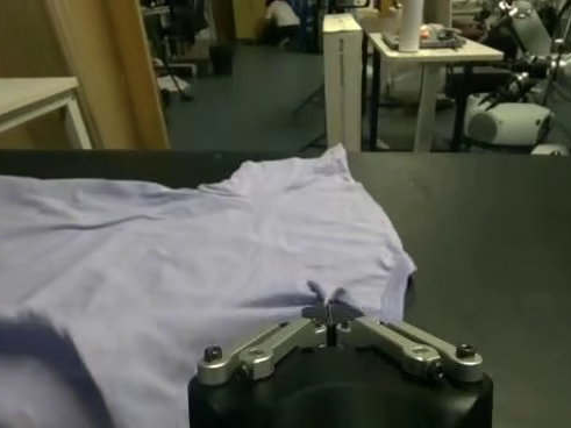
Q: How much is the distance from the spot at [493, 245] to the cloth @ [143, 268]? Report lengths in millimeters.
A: Around 330 mm.
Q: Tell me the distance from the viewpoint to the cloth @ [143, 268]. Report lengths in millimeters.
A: It's 346 mm away.
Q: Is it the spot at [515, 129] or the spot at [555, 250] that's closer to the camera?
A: The spot at [555, 250] is nearer the lens.
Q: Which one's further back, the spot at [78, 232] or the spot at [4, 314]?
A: Farther: the spot at [78, 232]
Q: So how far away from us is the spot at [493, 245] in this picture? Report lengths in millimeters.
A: Estimated at 362 mm.
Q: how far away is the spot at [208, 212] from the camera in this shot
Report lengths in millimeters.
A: Maybe 442 mm.
